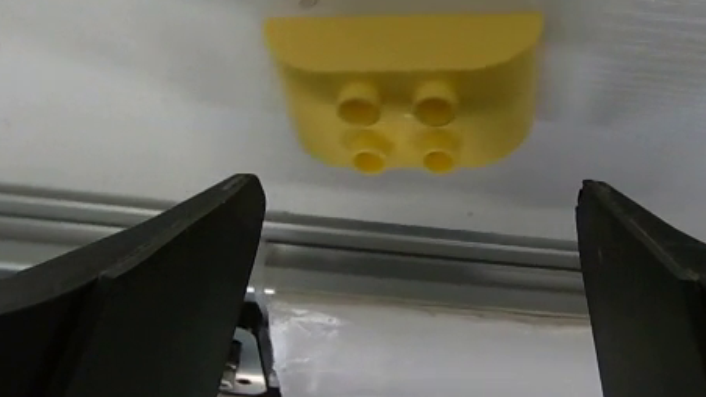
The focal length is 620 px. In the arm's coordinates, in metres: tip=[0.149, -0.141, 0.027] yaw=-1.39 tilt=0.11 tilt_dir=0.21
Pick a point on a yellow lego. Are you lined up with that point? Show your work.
Yellow lego: pixel (413, 92)
Going straight down, the gripper lands at: (414, 130)
Error right in the picture: about 0.001 m
Error up in the picture: about 0.029 m
Picture right, in the arm's axes = (cos(yaw), sin(yaw)) = (cos(-1.39), sin(-1.39)) = (0.180, -0.984)
Picture up, in the arm's axes = (-sin(yaw), cos(yaw)) = (0.984, 0.180)
Move = error right * picture right + error up * picture up = 0.001 * (0.180, -0.984) + 0.029 * (0.984, 0.180) = (0.029, 0.004) m
Target = tip + move = (0.149, -0.141) + (0.029, 0.004) = (0.178, -0.137) m
Length of the move = sqrt(0.029^2 + 0.004^2) = 0.029 m
Lined up (within 0.02 m)? 0.029 >= 0.02, so no
